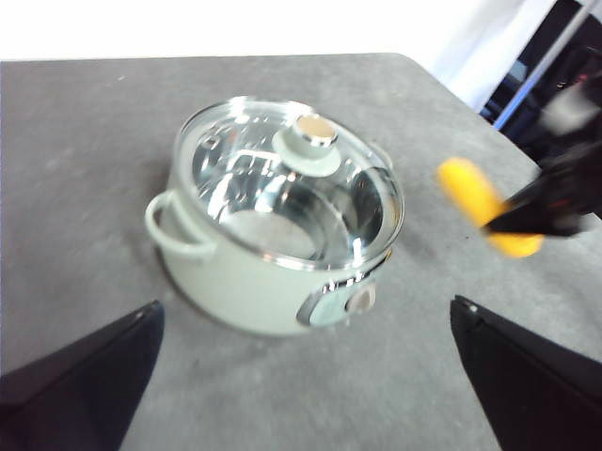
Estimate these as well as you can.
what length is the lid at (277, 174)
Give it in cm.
~23.4 centimetres
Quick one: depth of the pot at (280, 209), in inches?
~21.9 inches
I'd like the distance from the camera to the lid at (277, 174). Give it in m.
~0.518 metres
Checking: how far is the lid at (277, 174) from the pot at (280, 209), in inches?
~2.2 inches
